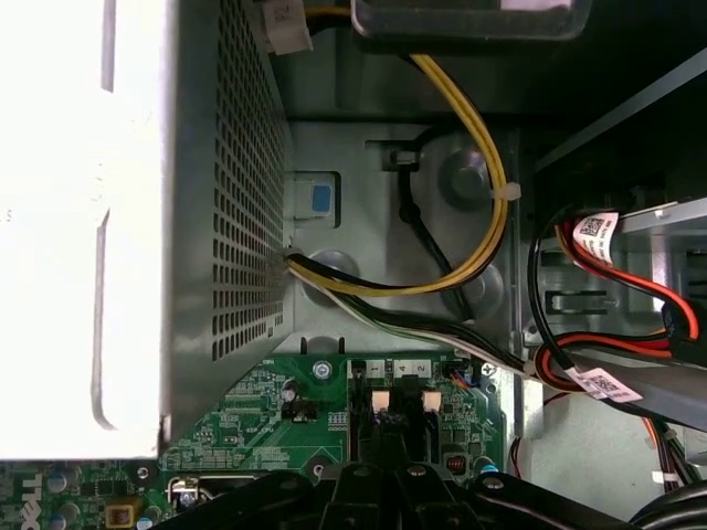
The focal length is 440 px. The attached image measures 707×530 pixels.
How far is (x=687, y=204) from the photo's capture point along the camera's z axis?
0.114 m

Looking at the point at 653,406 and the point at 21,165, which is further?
the point at 653,406

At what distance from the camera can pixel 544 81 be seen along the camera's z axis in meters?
0.161

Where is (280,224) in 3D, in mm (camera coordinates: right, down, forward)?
(-26, -16, 156)

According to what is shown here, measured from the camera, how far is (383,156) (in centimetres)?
20.8

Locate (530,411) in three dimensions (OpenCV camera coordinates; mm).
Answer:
(82, 64, 199)

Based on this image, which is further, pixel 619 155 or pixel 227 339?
pixel 619 155

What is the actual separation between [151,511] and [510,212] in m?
0.206

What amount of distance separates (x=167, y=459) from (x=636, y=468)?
22.1cm

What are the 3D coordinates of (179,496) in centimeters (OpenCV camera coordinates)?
(-7.3, 9.5, 18.3)

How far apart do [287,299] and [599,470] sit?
0.565 feet

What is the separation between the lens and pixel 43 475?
18.4 cm

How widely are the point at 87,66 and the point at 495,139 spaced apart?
0.611 feet

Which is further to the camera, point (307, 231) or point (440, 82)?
point (307, 231)

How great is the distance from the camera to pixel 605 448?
211 millimetres

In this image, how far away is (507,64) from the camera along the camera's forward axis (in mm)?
149

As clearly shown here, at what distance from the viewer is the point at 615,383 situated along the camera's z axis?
0.378 feet

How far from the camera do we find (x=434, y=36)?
0.056m

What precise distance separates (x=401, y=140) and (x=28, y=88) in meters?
0.173

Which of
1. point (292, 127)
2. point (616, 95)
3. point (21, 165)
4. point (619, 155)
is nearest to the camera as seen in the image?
point (21, 165)

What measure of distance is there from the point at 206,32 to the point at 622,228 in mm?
133

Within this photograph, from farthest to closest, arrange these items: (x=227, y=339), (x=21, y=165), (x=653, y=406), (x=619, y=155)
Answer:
(x=619, y=155), (x=653, y=406), (x=227, y=339), (x=21, y=165)

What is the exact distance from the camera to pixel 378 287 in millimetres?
165
